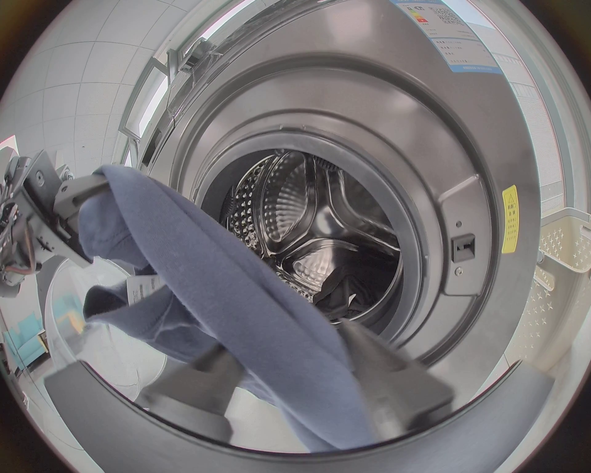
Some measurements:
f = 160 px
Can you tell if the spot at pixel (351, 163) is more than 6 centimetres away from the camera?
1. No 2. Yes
2
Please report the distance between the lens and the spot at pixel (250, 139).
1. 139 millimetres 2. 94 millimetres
1
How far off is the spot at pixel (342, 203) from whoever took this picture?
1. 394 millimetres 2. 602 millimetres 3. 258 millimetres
1
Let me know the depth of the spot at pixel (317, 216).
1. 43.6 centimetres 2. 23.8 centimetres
1
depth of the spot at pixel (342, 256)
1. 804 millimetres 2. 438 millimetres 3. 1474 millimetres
2
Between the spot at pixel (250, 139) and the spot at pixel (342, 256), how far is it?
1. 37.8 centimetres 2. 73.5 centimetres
1
